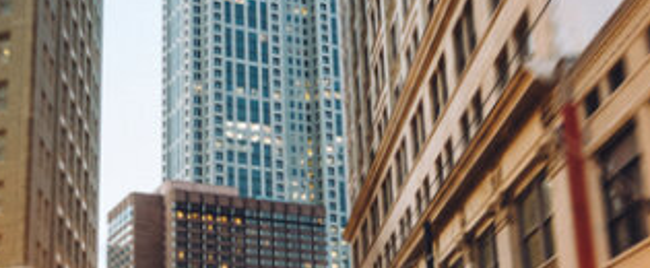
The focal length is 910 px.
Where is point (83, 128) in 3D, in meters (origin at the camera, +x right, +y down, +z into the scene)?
(-18.99, -0.41, 70.36)

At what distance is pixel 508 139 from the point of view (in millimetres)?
29428

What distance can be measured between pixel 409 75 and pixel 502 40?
577 inches

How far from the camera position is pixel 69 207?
63.2 m

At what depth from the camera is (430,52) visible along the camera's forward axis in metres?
40.9

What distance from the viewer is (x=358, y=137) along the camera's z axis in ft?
238

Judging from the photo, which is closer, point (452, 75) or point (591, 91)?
point (591, 91)

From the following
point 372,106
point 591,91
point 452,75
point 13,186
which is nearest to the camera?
point 591,91

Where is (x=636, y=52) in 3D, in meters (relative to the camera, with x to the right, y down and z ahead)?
(7.26, -1.88, 22.01)

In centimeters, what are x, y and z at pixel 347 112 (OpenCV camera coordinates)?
(188, -181, 7877)

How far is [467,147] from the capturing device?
32759 millimetres

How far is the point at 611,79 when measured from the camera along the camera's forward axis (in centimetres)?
2357

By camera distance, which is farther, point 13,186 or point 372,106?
point 372,106

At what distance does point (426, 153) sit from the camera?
4199 centimetres

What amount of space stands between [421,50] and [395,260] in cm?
1264

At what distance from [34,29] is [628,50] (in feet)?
134

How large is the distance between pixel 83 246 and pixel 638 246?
178 feet

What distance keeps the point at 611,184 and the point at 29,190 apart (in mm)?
36824

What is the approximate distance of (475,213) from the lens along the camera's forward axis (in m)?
33.9

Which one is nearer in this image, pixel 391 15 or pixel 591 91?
pixel 591 91

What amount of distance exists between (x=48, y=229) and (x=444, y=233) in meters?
28.2

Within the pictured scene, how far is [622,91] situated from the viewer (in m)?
22.5

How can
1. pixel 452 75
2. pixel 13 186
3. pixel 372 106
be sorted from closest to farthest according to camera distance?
pixel 452 75 → pixel 13 186 → pixel 372 106
